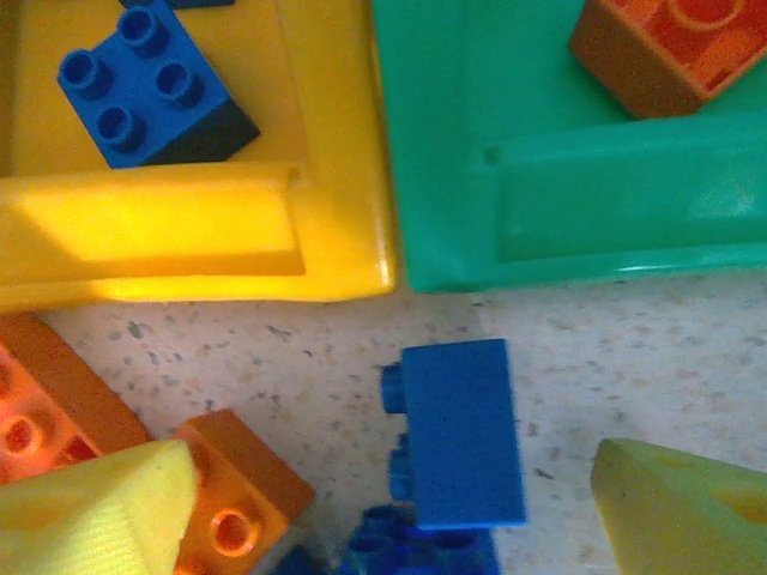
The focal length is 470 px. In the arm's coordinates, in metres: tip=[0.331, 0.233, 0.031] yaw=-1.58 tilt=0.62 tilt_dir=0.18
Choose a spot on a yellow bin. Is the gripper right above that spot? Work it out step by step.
Yellow bin: pixel (285, 221)
Going straight down, the gripper lands at: (392, 466)
Error right in the picture: about -0.013 m
Error up in the picture: about 0.044 m
Picture right, in the arm's axes = (cos(yaw), sin(yaw)) = (cos(-1.58), sin(-1.58)) = (-0.009, -1.000)
Picture up, in the arm's axes = (-sin(yaw), cos(yaw)) = (1.000, -0.009)
Move = error right * picture right + error up * picture up = -0.013 * (-0.009, -1.000) + 0.044 * (1.000, -0.009) = (0.044, 0.013) m
Goal = tip + move = (0.331, 0.233) + (0.044, 0.013) = (0.375, 0.246) m
Distance to move = sqrt(0.044^2 + 0.013^2) = 0.046 m
Lined up (within 0.02 m)? 0.046 >= 0.02, so no
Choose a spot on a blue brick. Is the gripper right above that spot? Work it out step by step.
Blue brick: pixel (150, 101)
Going straight down, the gripper lands at: (392, 466)
Error right in the picture: about -0.052 m
Error up in the picture: about 0.079 m
Picture right, in the arm's axes = (cos(yaw), sin(yaw)) = (cos(-1.58), sin(-1.58)) = (-0.009, -1.000)
Picture up, in the arm's axes = (-sin(yaw), cos(yaw)) = (1.000, -0.009)
Move = error right * picture right + error up * picture up = -0.052 * (-0.009, -1.000) + 0.079 * (1.000, -0.009) = (0.079, 0.051) m
Goal = tip + move = (0.331, 0.233) + (0.079, 0.051) = (0.410, 0.284) m
Distance to move = sqrt(0.079^2 + 0.051^2) = 0.094 m
Lined up (within 0.02 m)? 0.094 >= 0.02, so no
